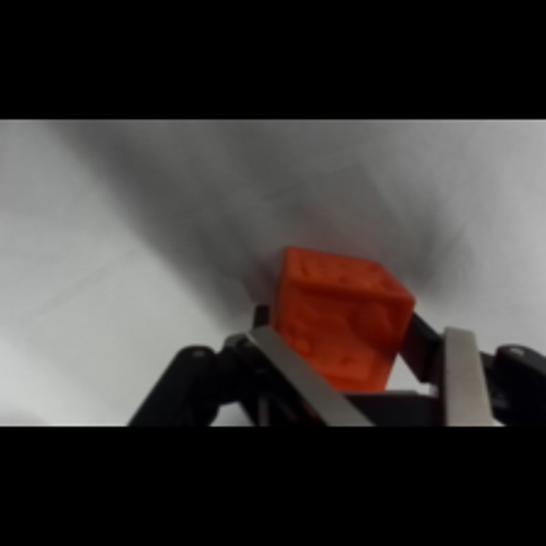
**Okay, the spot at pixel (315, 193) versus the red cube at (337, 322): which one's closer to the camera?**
The red cube at (337, 322).

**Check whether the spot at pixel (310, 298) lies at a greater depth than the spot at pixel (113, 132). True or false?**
False.

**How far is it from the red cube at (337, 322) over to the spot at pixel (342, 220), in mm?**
64 mm.

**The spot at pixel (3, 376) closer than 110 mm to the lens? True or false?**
False.

